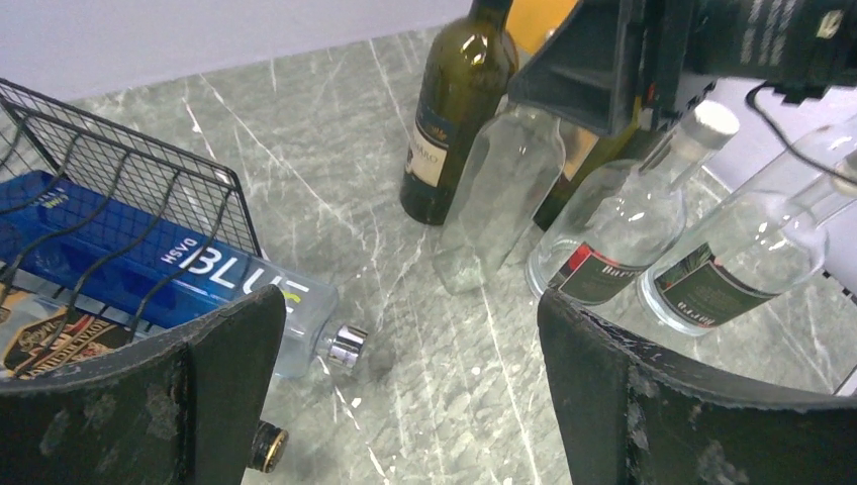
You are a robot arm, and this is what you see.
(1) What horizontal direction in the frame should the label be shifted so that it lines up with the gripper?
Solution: Left
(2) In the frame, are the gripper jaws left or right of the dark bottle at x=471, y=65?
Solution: Left
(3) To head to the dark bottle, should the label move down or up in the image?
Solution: Up
